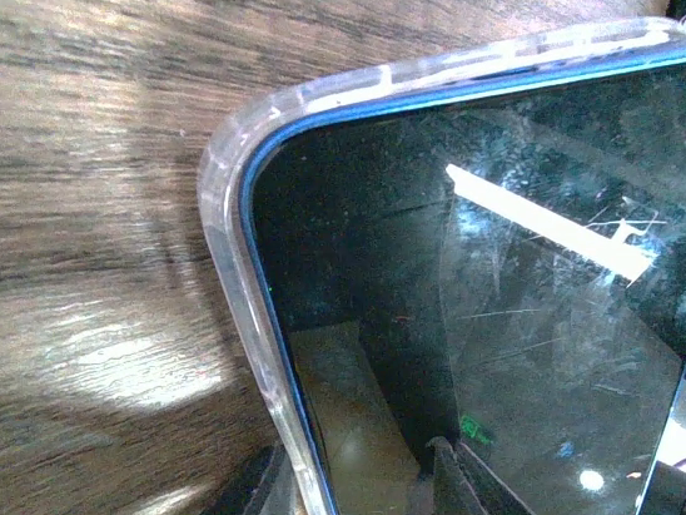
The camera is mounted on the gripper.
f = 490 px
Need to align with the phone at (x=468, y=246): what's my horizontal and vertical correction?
right by 0.018 m, then up by 0.043 m
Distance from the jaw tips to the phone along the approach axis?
0.010 m
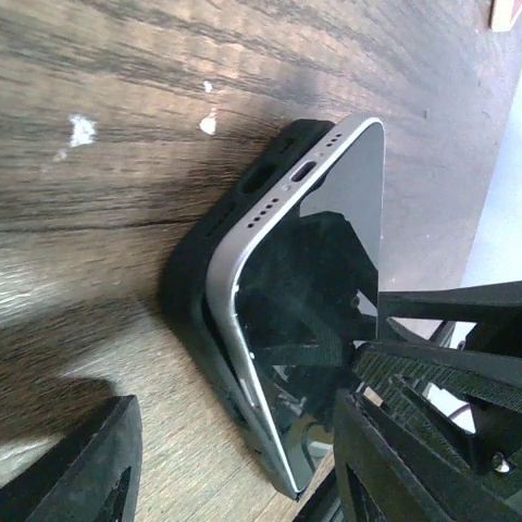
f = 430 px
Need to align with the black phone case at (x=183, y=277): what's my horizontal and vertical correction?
left by 0.012 m, then up by 0.030 m
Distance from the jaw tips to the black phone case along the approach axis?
0.011 m
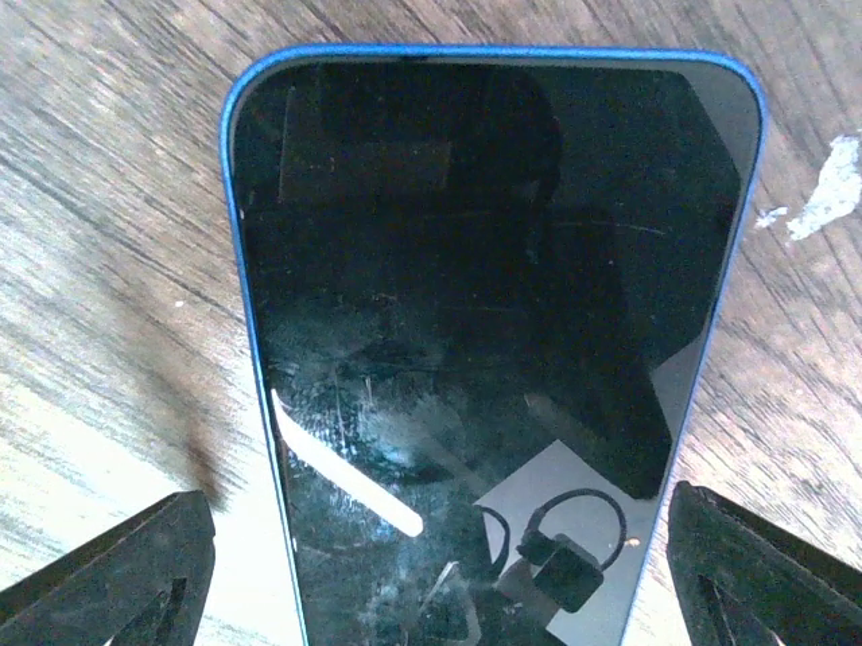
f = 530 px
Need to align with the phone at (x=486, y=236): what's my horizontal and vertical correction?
right by 0.006 m, then up by 0.052 m
